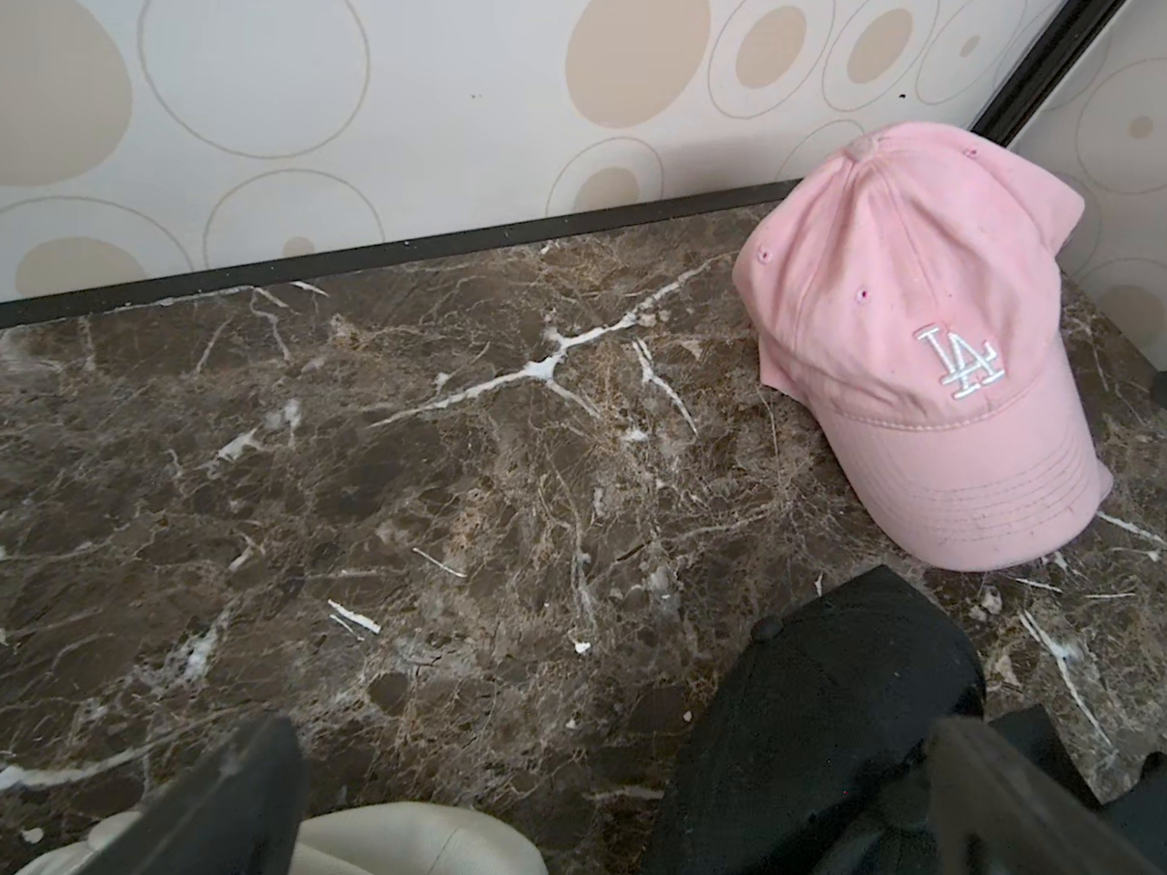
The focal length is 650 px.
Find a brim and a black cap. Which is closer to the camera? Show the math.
Brim: at (981, 495), depth ≈ 34.2 cm
Black cap: at (833, 696), depth ≈ 24.8 cm
Depths: 24.8 < 34.2
Closer: black cap
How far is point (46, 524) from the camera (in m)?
0.279
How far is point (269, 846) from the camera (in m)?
0.087
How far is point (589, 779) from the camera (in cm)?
27.8
